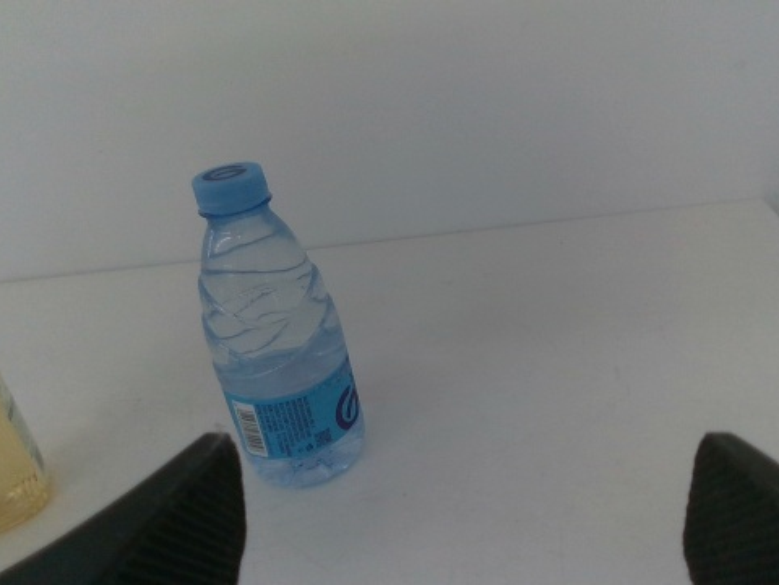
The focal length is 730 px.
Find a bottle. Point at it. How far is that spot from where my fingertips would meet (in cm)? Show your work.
Where the fingertips would meet: at (467, 488), depth ≈ 11.9 cm
Bottle: at (273, 332), depth ≈ 34.1 cm
Forward = object depth - fingertip depth = 34.1 - 11.9 = 22.2 cm
Right of the fingertips ≈ -7.8 cm
Down from the fingertips ≈ -1.3 cm
Straight-line distance = sqrt(forward^2 + right^2 + down^2) = sqrt(22.2^2 + (-7.8)^2 + (-1.3)^2) = 23.6 cm
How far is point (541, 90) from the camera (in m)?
0.581
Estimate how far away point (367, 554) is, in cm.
34.1
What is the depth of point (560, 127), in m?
0.596
